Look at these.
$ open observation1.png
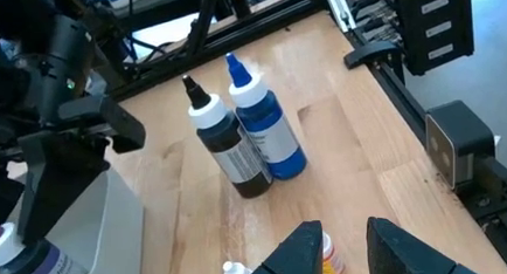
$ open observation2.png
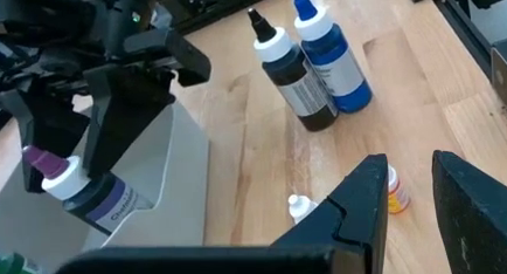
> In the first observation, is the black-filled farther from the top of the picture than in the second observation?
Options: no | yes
yes
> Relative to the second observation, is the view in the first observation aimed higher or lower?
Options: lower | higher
higher
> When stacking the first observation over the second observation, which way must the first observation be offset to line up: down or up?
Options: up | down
up
